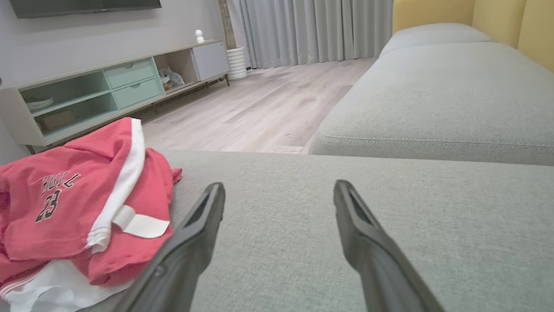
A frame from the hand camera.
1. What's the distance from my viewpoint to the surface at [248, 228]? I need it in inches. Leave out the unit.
10.3
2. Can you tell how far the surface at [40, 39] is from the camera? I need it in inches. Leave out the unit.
70.5
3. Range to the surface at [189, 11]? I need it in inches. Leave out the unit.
115.3
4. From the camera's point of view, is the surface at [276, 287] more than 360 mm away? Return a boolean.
false
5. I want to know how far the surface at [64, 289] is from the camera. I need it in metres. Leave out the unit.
0.213
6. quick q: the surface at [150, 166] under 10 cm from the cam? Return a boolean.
false
